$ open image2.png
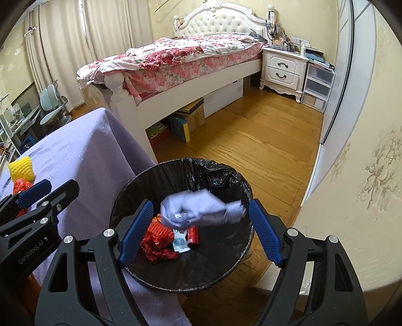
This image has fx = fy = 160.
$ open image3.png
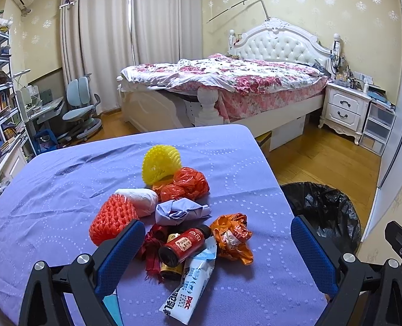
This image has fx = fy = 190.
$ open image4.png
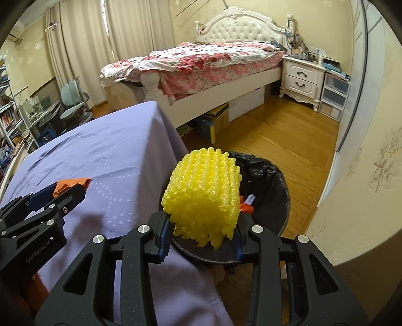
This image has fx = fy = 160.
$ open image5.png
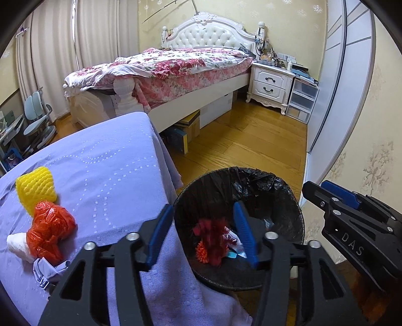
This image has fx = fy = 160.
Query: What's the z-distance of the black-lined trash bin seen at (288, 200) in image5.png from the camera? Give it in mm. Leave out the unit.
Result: 300
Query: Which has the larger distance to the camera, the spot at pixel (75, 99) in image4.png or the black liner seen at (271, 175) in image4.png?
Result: spot at pixel (75, 99) in image4.png
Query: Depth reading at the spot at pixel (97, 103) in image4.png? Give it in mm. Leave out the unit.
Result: 2296
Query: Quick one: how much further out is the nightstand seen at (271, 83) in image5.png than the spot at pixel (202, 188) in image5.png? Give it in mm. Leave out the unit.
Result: 1121
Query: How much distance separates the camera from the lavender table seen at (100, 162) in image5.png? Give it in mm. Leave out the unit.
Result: 187
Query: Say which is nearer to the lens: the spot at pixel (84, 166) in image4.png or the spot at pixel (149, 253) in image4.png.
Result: spot at pixel (149, 253) in image4.png
